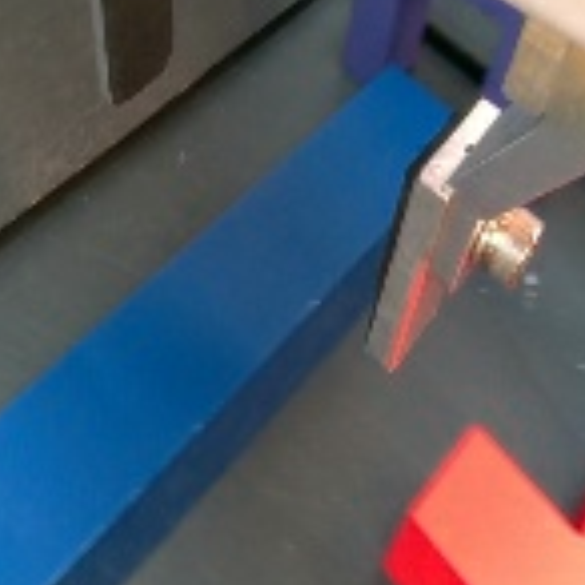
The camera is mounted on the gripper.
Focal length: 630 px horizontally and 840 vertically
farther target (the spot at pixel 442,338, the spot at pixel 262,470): The spot at pixel 442,338.
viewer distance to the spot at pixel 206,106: 0.270 m.
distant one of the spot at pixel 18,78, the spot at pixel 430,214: The spot at pixel 18,78.
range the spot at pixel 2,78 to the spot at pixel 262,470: 0.137 m.
